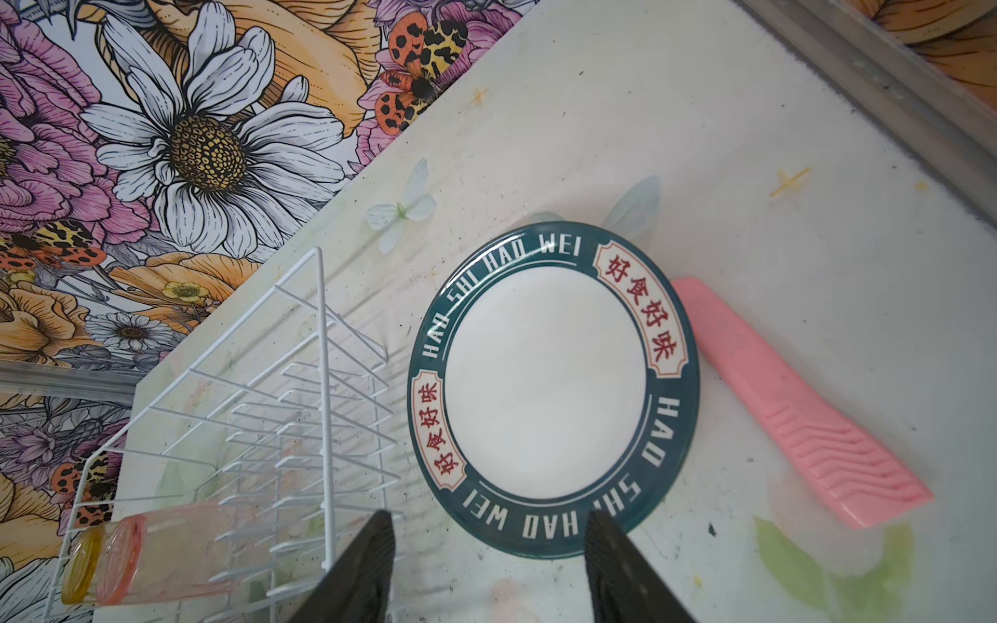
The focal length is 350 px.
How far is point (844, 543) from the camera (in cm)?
16.4
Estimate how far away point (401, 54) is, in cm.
40.5
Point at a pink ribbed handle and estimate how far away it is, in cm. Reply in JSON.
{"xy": [860, 478], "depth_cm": 15.8}
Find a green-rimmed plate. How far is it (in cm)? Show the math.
Location: (555, 364)
Edge pixels: (416, 454), (688, 323)
Apparent size = sqrt((688 - 416)**2 + (454 - 323)**2) = 302 px
Physical size ~ 19.6 cm
Depth = focal length * physical size / apparent size = 350 * 19.6 / 302 = 22.7 cm
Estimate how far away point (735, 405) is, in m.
0.20
